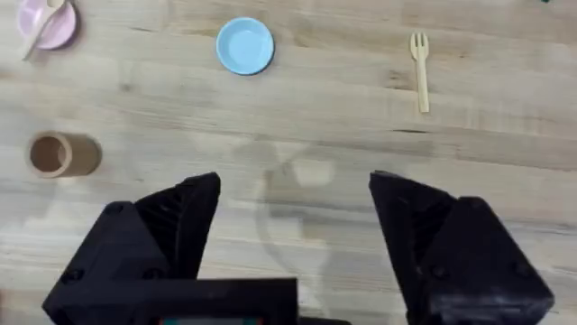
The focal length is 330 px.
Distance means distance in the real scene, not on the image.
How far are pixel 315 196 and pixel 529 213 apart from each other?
311 mm

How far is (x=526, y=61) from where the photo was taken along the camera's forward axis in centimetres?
47.9

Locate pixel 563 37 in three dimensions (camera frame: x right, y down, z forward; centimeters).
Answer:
(39.7, -17.6, 48.2)

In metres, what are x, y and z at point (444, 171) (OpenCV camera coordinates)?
(0.218, 0.019, 0.474)

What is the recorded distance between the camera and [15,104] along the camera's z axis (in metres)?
0.456

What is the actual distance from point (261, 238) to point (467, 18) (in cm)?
43.5

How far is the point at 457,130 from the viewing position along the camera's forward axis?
1.559 ft

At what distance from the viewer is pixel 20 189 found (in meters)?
0.455

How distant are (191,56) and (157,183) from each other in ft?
0.607

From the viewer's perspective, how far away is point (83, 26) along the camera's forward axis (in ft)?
1.508

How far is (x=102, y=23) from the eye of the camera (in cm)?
46.1

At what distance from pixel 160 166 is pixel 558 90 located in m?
0.584

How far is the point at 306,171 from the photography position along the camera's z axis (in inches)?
18.42

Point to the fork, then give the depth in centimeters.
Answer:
[421, 58], 47.0 centimeters

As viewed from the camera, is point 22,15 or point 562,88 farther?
point 562,88

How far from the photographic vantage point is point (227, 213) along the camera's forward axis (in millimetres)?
464
